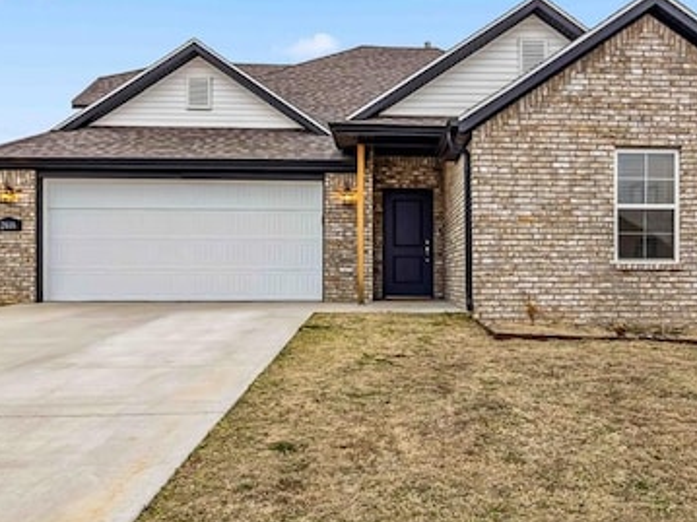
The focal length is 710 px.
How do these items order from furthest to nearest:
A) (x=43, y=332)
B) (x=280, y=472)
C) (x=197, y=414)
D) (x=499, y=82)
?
(x=499, y=82) → (x=43, y=332) → (x=197, y=414) → (x=280, y=472)

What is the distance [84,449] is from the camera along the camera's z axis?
4716 mm

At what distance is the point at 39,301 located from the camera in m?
13.6

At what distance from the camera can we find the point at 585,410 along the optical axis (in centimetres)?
540

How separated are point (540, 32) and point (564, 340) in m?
7.13

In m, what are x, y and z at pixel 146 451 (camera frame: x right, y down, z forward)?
(-1.25, 1.18, 4.62)

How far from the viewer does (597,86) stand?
984cm

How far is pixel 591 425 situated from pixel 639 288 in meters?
5.58

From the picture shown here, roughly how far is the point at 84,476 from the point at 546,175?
7.53 m

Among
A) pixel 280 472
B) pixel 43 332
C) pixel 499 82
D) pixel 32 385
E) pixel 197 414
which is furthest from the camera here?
pixel 499 82

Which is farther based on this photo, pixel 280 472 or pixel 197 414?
pixel 197 414

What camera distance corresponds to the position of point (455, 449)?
4568 mm

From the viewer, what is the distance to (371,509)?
3682mm

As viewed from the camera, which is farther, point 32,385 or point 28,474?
point 32,385

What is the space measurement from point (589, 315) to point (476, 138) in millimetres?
2984

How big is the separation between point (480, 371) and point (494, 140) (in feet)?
13.9

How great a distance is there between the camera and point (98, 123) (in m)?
14.8

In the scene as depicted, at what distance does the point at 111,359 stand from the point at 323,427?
354 centimetres

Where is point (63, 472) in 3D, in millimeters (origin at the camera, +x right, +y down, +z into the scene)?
(-1634, 1208, 4296)

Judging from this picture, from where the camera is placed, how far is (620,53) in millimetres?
9802

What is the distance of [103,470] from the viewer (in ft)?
14.1

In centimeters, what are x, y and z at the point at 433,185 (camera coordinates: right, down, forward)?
(167, -148, 1359)

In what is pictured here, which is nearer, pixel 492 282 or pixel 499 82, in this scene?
pixel 492 282
